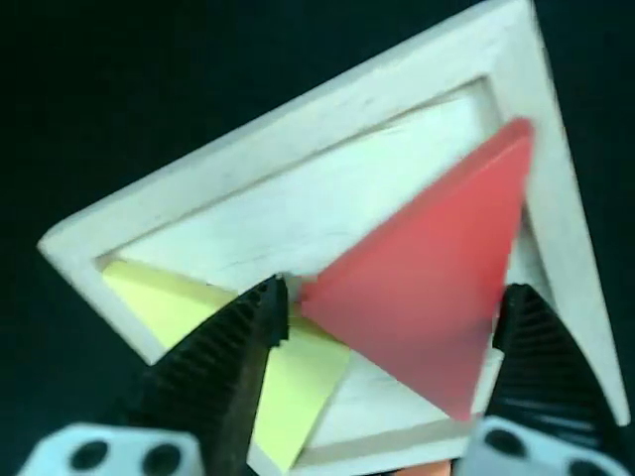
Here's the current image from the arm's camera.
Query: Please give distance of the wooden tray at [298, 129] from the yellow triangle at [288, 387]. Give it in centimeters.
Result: ~8.3 centimetres
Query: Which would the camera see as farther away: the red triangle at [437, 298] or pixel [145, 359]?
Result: pixel [145, 359]
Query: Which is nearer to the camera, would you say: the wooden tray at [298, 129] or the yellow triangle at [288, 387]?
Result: the wooden tray
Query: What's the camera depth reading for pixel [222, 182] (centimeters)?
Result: ~10.3 centimetres
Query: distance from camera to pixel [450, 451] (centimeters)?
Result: ~14.9 centimetres
